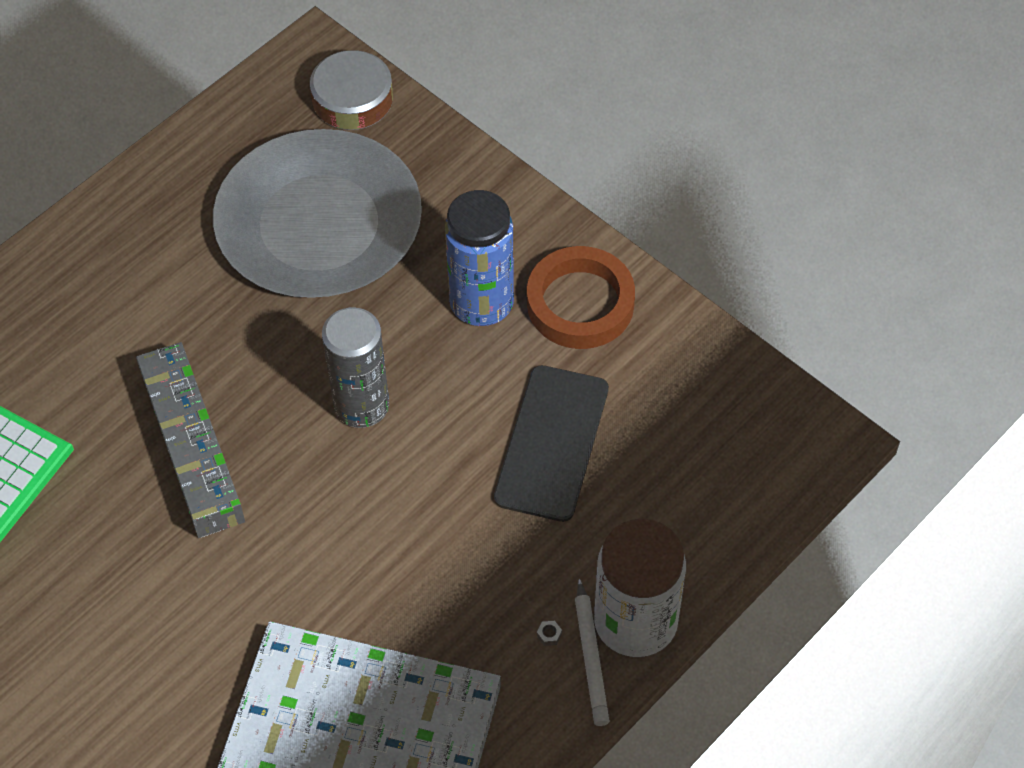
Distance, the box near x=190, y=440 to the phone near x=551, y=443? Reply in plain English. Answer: Straight-line distance, the box near x=190, y=440 to the phone near x=551, y=443: 34 centimetres.
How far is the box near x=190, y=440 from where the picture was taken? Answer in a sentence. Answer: The box near x=190, y=440 appears at a camera distance of 184 centimetres.
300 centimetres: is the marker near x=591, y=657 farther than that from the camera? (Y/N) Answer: N.
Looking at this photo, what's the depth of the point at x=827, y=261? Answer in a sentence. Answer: The camera's distance to the point at x=827, y=261 comes out to 292 centimetres.
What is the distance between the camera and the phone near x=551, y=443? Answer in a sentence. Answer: The range from the camera to the phone near x=551, y=443 is 187 centimetres.
